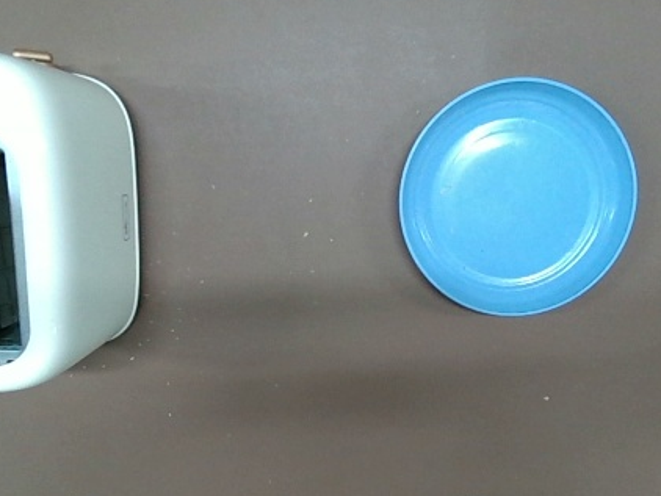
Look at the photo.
The nearer to the camera, of the blue plate located at (x=519, y=197) and the toaster located at (x=66, y=215), is the toaster.
Pixel (x=619, y=346) is at a depth of fifty-five centimetres.
The straight-line distance between the toaster located at (x=66, y=215) and the blue plate located at (x=519, y=197) is thirty-six centimetres.
